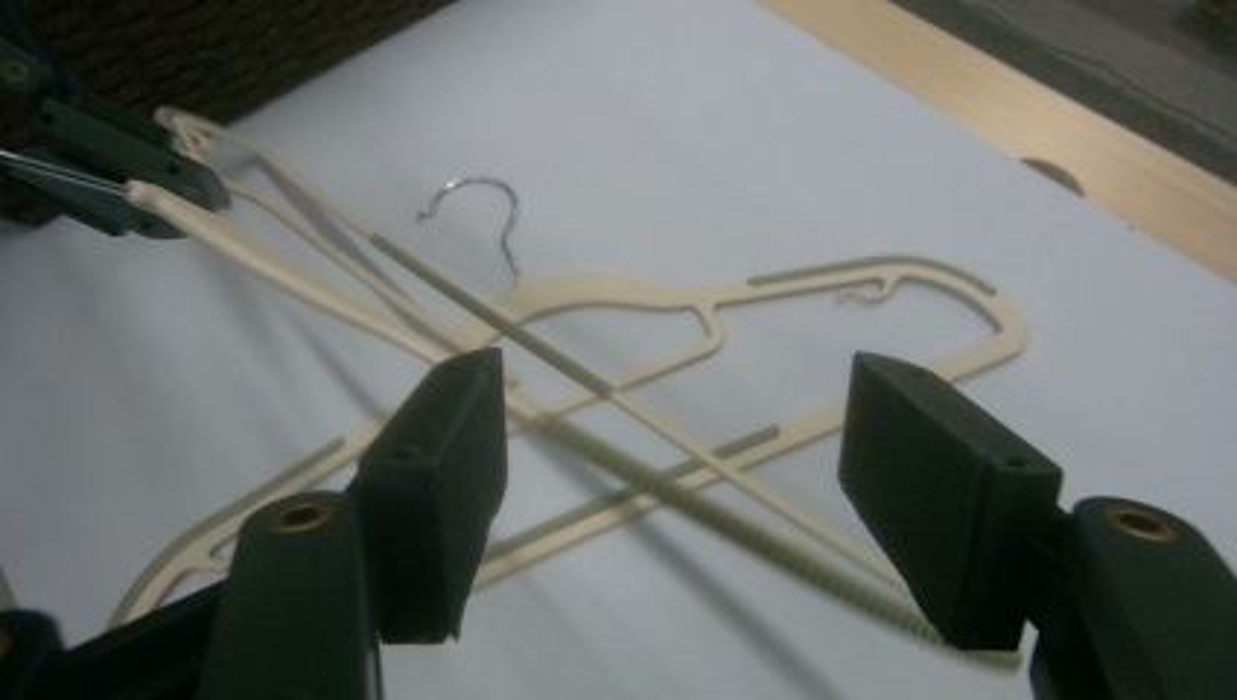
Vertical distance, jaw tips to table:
0.163m
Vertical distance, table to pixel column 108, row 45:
0.066m
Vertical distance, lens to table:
0.265m
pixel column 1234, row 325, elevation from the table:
0.000m
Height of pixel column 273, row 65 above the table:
0.021m
